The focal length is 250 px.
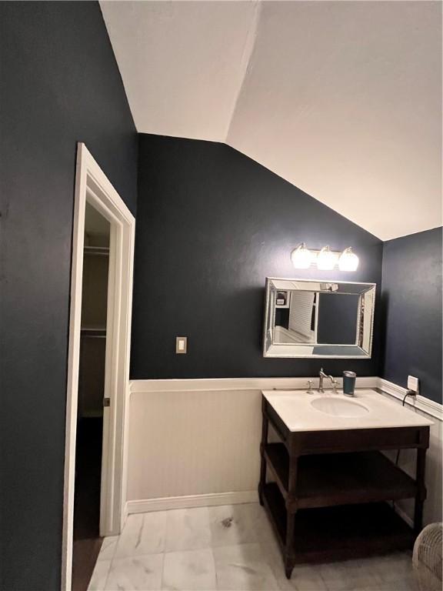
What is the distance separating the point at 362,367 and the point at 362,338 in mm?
241

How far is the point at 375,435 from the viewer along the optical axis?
4.65 feet

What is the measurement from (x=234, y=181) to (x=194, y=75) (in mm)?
700

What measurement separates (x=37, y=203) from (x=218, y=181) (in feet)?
4.70

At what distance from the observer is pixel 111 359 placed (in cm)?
152

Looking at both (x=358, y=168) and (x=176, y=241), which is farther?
(x=176, y=241)

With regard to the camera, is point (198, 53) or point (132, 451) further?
point (132, 451)

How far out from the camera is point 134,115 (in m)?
1.50

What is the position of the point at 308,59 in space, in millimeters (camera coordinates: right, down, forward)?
(342, -924, 977)

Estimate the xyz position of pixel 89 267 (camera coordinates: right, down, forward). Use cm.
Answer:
(-140, -30, 264)

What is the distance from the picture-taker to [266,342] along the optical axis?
1.80 metres

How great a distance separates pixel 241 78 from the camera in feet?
3.87

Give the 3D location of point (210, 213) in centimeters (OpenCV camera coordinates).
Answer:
(-8, -59, 178)

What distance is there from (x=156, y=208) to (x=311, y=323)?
1.40 metres

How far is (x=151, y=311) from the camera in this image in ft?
5.69

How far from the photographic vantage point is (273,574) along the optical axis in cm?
135

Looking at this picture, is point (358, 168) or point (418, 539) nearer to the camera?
point (418, 539)

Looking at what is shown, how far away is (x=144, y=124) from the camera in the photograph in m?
1.59

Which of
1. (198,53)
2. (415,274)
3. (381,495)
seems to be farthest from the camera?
(415,274)

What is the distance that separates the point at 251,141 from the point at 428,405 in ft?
6.67

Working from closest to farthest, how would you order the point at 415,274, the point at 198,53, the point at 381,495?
the point at 198,53, the point at 381,495, the point at 415,274

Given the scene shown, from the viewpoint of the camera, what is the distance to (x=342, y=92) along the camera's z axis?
1061 millimetres

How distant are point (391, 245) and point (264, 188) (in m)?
1.06
